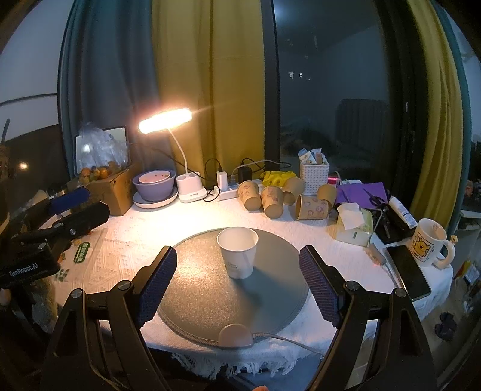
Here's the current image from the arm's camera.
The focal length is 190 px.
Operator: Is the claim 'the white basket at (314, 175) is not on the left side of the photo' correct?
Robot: yes
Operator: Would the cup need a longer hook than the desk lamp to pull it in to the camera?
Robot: no
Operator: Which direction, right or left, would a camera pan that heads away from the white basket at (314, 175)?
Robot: left
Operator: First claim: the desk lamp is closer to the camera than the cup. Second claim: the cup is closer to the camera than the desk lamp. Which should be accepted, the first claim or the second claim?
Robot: the second claim
